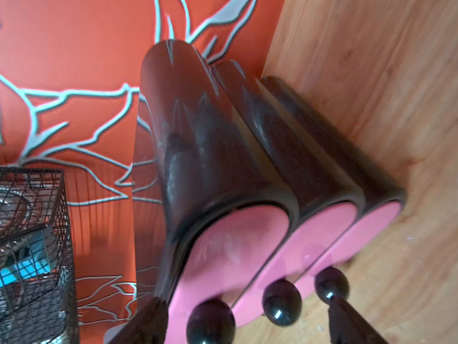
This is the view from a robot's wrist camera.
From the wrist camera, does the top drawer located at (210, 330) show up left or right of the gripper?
left
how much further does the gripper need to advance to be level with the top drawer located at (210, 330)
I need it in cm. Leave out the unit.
1.5
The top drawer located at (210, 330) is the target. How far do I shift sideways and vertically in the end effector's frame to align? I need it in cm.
left: 2.2, down: 4.0
